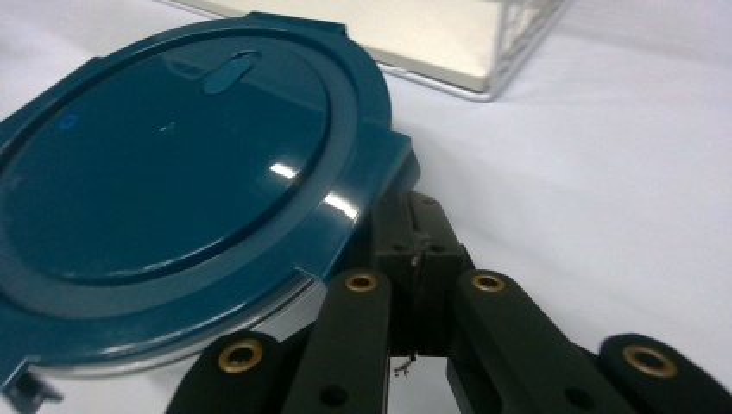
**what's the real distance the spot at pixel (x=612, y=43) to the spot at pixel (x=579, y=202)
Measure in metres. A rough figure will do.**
approx. 0.13 metres

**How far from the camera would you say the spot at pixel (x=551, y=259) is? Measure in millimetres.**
approx. 151 millimetres

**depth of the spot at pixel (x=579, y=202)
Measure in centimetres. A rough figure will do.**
approx. 16 centimetres

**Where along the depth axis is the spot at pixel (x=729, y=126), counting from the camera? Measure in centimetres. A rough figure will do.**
approx. 18 centimetres

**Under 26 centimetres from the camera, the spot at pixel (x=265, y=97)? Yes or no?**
yes

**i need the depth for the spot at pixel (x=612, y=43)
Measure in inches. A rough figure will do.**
approx. 9 inches

